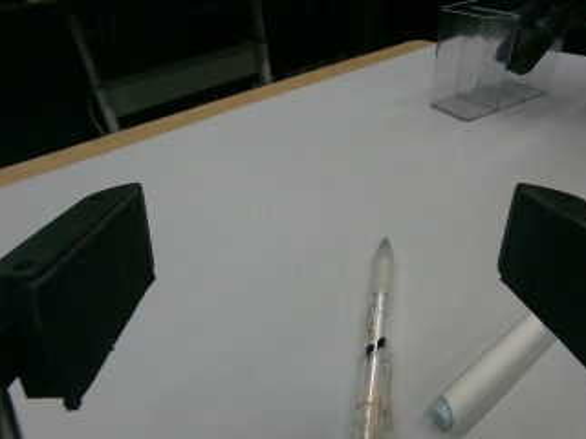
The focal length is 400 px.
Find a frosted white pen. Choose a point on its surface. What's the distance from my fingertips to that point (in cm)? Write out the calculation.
Where the fingertips would meet: at (334, 226), depth ~ 11.2 cm
Frosted white pen: at (467, 399), depth ~ 17.8 cm
Ahead = object depth - fingertip depth = 17.8 - 11.2 = 6.6 cm
Right of the fingertips ~ 6.6 cm
Down from the fingertips ~ 7.9 cm
Total distance = sqrt(ahead**2 + right**2 + down**2) = sqrt(6.6**2 + 6.6**2 + 7.9**2) = 12.2 cm
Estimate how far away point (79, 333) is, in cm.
6.7
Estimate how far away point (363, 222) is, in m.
0.300
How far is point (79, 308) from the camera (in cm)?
6.7
